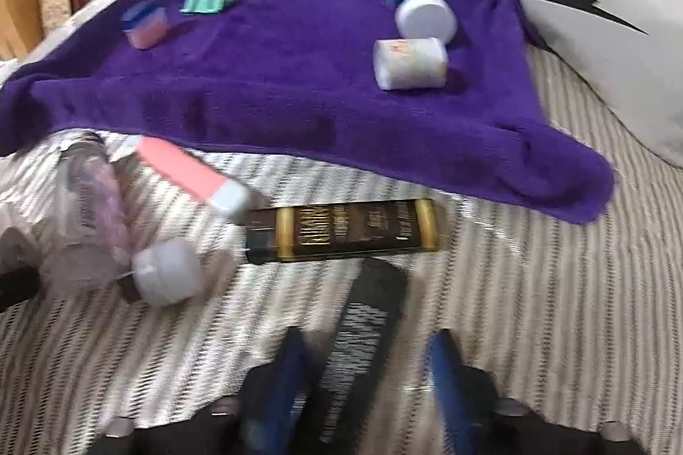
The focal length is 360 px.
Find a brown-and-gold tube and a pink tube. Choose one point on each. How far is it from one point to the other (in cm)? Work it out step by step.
Brown-and-gold tube: at (343, 231), depth ≈ 13.7 cm
Pink tube: at (189, 176), depth ≈ 14.5 cm
Offset in the image plane ≈ 7.4 cm
Depth offset = 14.5 - 13.7 = 0.8 cm
Total distance = √(offset in the image plane² + depth offset²) = √(7.4² + 0.8²) = 7.4 cm
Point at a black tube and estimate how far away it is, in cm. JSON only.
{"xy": [366, 327], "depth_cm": 12.2}
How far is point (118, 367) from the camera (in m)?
0.112
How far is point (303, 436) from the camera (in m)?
0.103
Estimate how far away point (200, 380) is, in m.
0.113
